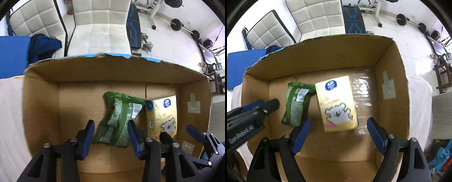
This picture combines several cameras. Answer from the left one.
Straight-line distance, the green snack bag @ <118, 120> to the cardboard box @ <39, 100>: 13.7 centimetres.
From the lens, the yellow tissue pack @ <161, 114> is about 15.5 centimetres away.
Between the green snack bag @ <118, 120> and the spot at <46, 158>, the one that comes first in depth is the spot at <46, 158>.
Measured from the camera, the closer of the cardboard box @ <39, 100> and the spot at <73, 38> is the cardboard box @ <39, 100>.
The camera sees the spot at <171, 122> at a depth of 15.6 centimetres.
